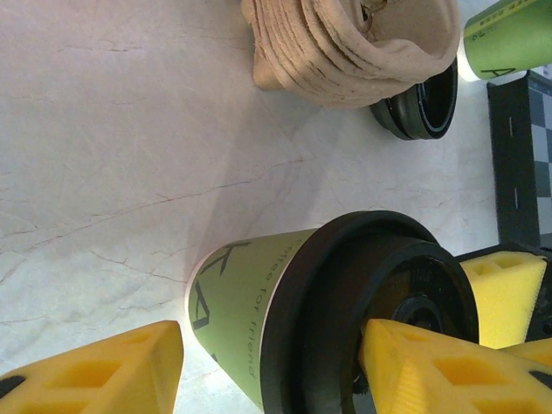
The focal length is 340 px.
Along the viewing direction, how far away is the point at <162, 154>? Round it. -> 18 centimeters
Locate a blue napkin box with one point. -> I'd need a view that shows the blue napkin box, and this one doesn't.
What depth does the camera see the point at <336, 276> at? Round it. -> 10 centimeters
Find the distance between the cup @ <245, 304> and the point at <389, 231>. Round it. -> 6 centimeters
